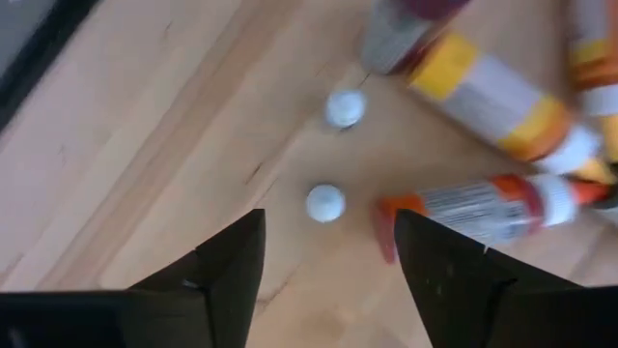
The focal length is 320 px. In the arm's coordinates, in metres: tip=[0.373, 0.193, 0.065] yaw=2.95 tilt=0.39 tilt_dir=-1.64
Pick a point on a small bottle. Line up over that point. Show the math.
Small bottle: pixel (498, 209)
Where the gripper would land: (335, 213)
Error right in the image ≈ 0.077 m
Error up in the image ≈ 0.004 m
Image right, in the arm's axes = (cos(yaw), sin(yaw)) = (cos(2.95), sin(2.95)) = (-0.982, 0.190)
Image up, in the arm's axes = (-sin(yaw), cos(yaw)) = (-0.190, -0.982)
Move = error right × image right + error up × image up = 0.077 × (-0.982, 0.190) + 0.004 × (-0.190, -0.982) = (-0.076, 0.011) m
Goal = tip + move = (0.373, 0.193) + (-0.076, 0.011) = (0.297, 0.204) m
Length of the move = √((-0.076)² + 0.011²) = 0.077 m
Lined up before the move (within 0.02 m)? 0.077 ≥ 0.02, so no
